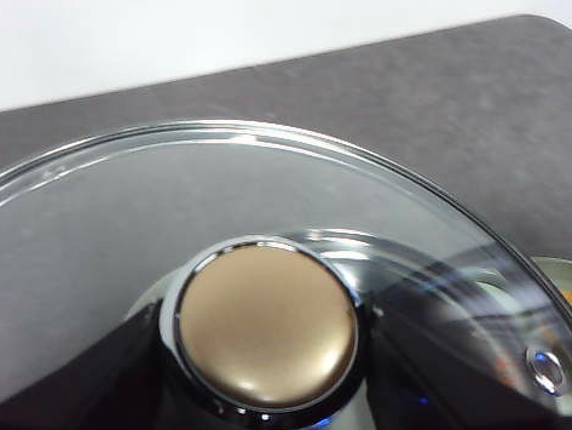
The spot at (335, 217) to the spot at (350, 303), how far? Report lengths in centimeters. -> 8.1 cm
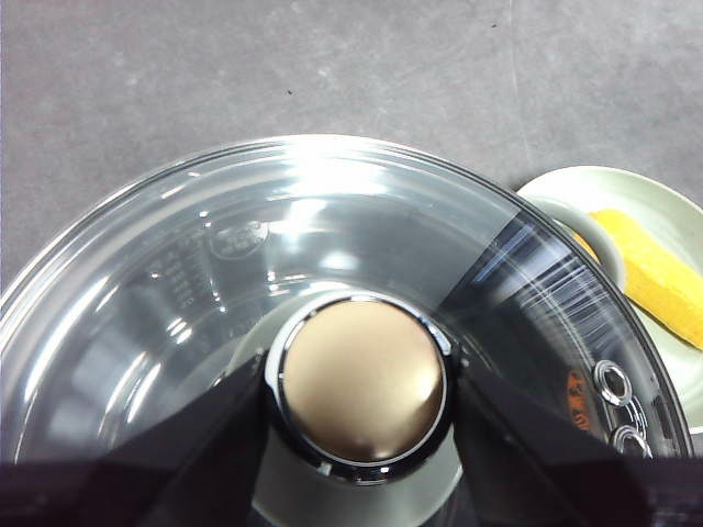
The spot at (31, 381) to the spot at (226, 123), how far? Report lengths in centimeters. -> 27.0 cm
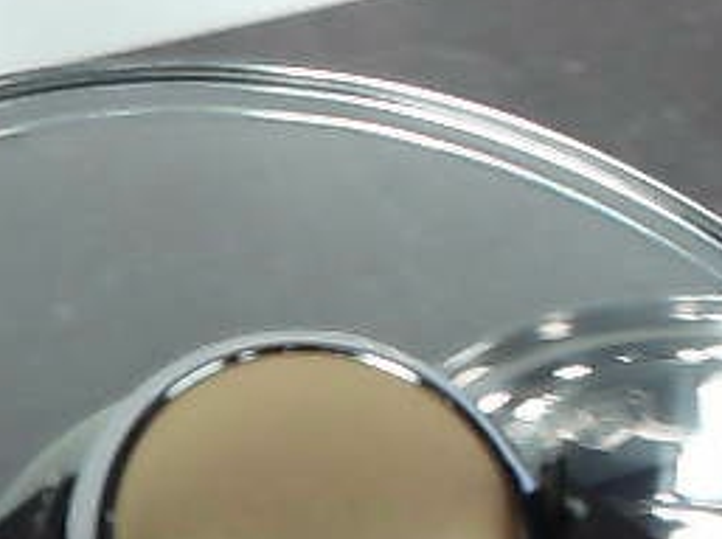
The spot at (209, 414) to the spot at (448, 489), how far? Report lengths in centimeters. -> 2.2 cm
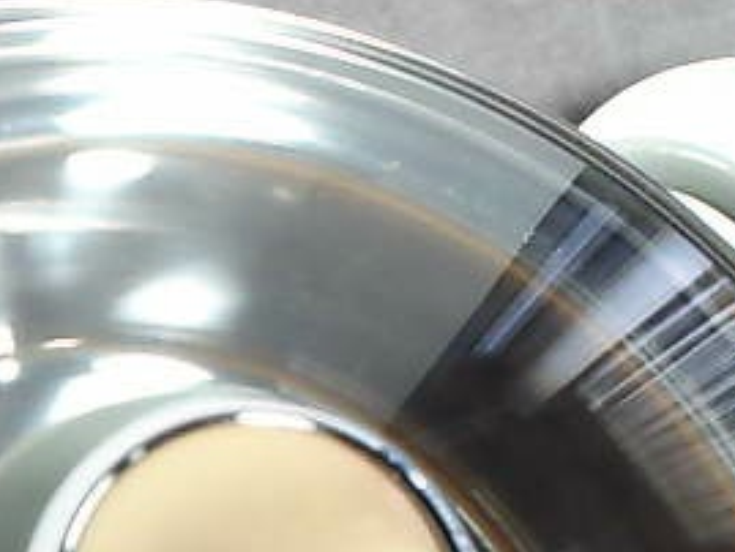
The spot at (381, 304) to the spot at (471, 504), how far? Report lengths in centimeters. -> 4.2 cm
